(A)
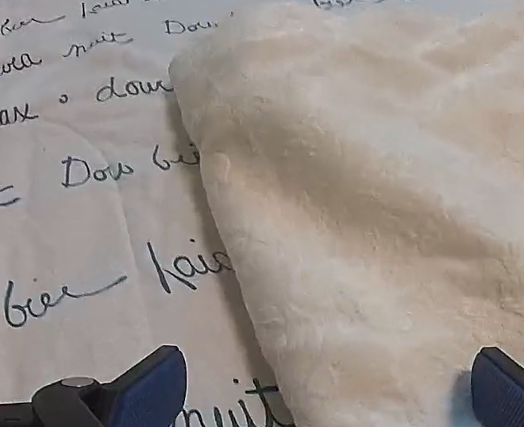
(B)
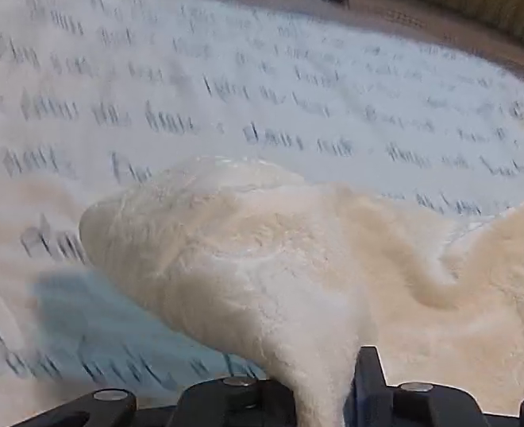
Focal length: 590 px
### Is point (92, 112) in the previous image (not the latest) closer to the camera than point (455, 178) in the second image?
yes

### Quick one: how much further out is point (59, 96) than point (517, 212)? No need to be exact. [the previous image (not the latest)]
12 cm

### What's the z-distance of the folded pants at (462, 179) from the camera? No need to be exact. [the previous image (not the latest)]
20 cm

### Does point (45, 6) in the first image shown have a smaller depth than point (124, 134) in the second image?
no

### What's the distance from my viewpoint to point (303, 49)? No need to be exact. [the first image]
25 cm

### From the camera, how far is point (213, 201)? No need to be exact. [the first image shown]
22 cm

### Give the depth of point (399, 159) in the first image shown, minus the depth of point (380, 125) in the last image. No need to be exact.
-31 cm

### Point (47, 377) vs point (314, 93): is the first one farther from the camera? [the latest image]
no

